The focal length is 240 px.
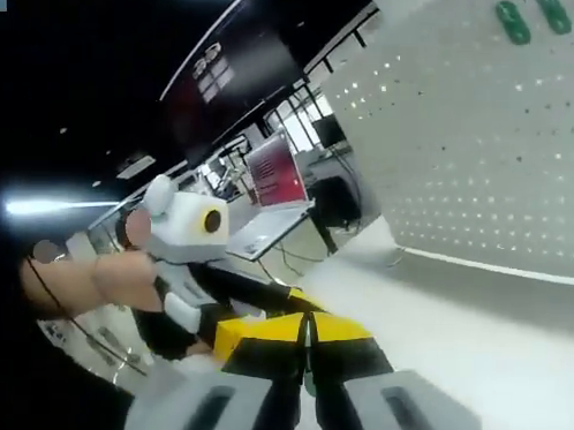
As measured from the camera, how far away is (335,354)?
71mm

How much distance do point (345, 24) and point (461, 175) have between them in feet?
13.698

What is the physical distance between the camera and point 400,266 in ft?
1.424

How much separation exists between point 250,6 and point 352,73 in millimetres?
442

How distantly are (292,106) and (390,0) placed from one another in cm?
407.4

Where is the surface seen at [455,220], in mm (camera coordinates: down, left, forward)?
(13, -253, 304)

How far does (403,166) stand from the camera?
34.5cm

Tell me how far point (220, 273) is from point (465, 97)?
32.2 centimetres

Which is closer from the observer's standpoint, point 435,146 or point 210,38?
point 435,146

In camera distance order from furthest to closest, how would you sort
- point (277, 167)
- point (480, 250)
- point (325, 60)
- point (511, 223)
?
point (325, 60), point (277, 167), point (480, 250), point (511, 223)

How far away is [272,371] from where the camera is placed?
0.062 m

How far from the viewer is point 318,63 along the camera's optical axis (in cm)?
436.4

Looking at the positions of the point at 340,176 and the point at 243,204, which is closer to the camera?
the point at 340,176

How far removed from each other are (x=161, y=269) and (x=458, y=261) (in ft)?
1.403

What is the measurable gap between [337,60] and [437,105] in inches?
185.55

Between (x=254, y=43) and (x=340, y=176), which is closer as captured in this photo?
(x=254, y=43)

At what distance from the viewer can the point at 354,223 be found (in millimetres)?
2700

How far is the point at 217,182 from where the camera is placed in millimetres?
4957

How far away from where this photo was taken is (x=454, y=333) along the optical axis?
0.235 meters

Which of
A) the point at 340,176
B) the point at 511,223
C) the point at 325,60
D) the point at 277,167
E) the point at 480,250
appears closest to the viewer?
the point at 511,223

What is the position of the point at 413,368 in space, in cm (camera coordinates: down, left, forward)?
(19.6, -15.2, 23.1)

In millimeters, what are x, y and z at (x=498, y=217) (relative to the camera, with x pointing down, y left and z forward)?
(9, -272, 228)

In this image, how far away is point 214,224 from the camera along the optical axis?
221 millimetres
